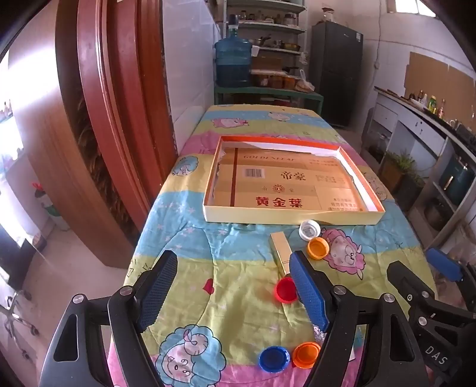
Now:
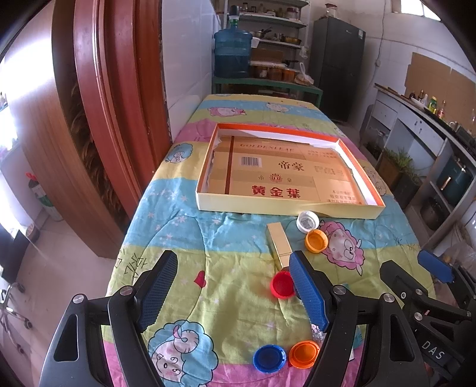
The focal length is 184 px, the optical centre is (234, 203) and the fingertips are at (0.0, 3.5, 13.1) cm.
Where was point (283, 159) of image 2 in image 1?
[285, 169]
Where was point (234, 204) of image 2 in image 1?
[239, 215]
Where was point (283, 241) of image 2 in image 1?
[286, 249]
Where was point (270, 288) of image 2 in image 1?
[274, 293]
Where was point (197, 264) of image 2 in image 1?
[205, 272]
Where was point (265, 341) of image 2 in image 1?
[270, 343]
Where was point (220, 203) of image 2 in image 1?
[225, 214]
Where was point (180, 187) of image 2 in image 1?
[187, 199]
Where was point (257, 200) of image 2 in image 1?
[261, 210]
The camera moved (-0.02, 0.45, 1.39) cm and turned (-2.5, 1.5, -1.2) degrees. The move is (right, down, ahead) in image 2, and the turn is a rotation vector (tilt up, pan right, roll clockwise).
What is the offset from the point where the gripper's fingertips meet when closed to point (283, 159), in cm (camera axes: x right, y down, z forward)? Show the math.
Match in image 1: (285, 169)
Lens distortion: small
With the camera's turn undone = (285, 169) rotated by (2.5, -1.5, 1.2) degrees = (281, 162)
Disparity in y = 162 - 159 = 3 px, too small to triangulate
Depth ≈ 33.7 cm
Right of the camera ≈ 9.3 cm
Down from the camera ≈ -8.5 cm
Offset = (right, down, depth) - fingertips = (9.3, -8.5, 33.7) - (0.0, 3.5, 13.1) = (9.3, -12.0, 20.6) cm
If I closed now, would that point be between the fingertips? no
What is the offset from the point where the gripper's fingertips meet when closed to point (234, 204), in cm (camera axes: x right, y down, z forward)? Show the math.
Match in image 1: (239, 215)
Lens distortion: small
With the camera's turn undone = (239, 215) rotated by (2.5, -1.5, 1.2) degrees = (234, 207)
Disparity in y = 207 - 204 = 3 px, too small to triangulate
Depth ≈ 23.8 cm
Right of the camera = (x - centre x) · depth / focal length = (234 - 234) · 23.8 / 184 = 0.0 cm
Down from the camera = (y - centre y) · depth / focal length = (204 - 203) · 23.8 / 184 = 0.1 cm
Offset = (right, down, depth) - fingertips = (0.0, 0.1, 23.8) - (0.0, 3.5, 13.1) = (0.0, -3.4, 10.7) cm
If I closed now, would that point be between the fingertips? no
